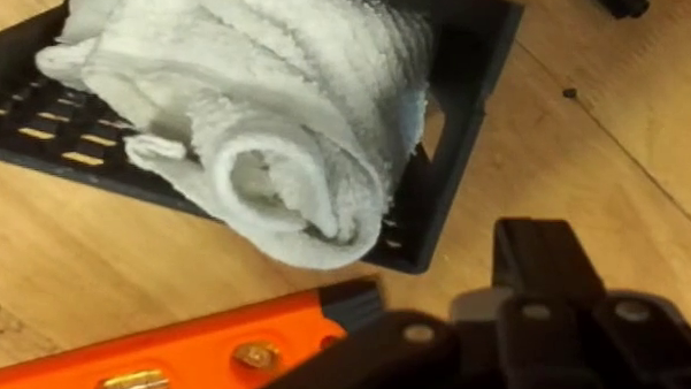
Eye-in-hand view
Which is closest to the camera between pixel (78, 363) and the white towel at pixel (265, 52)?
The white towel at pixel (265, 52) is closer.
